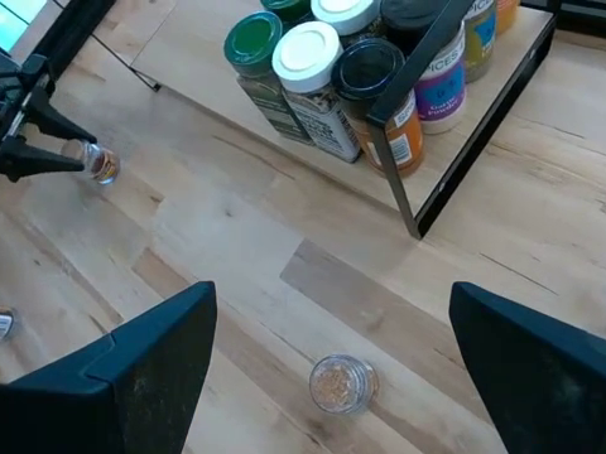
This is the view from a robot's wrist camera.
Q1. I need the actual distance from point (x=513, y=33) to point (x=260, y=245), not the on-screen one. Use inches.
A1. Estimated: 11.0 in.

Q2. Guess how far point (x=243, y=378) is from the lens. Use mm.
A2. Approximately 360 mm.

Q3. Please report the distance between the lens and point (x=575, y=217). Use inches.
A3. Approximately 12.1 in.

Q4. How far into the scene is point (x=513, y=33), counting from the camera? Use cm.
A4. The depth is 32.3 cm.

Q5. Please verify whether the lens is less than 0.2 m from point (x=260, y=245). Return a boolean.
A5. False

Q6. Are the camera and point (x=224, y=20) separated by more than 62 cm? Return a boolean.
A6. False

